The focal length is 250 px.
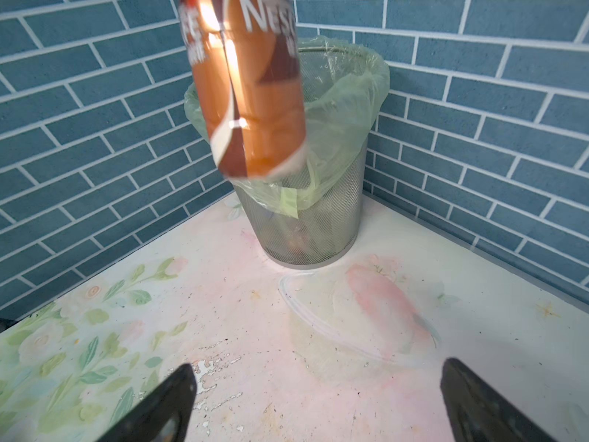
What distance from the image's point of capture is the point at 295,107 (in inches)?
5.71

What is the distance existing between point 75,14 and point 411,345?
70.3cm

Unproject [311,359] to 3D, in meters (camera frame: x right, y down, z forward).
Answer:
(0.027, 0.193, 0.362)

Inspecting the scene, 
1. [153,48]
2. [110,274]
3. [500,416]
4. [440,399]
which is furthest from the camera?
[110,274]

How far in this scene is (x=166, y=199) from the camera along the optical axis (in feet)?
2.113

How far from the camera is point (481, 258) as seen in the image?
0.425 meters

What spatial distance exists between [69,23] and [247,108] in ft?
1.644

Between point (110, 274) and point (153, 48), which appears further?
point (110, 274)

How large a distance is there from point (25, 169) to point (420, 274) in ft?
2.310

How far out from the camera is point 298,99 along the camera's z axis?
5.74 inches

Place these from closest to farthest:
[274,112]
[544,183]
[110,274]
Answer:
[274,112]
[544,183]
[110,274]

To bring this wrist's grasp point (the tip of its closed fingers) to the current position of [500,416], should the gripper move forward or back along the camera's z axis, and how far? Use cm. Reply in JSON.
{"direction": "back", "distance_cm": 3.3}

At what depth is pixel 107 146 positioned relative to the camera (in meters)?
0.527

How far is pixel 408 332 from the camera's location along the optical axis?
0.363m

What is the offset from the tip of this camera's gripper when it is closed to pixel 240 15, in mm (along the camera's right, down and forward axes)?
(-31, -141, 26)

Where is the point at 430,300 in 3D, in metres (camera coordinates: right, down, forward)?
(0.227, 0.123, 0.390)

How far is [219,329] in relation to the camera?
42.1 centimetres

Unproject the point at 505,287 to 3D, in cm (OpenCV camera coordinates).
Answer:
(35.2, 10.3, 38.2)

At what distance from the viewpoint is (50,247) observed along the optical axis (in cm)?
53.6

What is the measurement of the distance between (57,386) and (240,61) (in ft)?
1.753

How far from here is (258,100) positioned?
132 millimetres

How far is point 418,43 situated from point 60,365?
2.431 ft

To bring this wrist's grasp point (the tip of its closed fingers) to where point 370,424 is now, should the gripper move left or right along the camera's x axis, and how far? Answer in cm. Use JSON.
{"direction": "right", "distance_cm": 8.8}

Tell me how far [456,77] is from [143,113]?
575 mm

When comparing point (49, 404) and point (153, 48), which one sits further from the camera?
point (153, 48)

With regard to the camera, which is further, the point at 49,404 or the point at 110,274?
the point at 110,274

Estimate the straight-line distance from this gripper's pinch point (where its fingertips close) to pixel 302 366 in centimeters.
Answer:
30.2
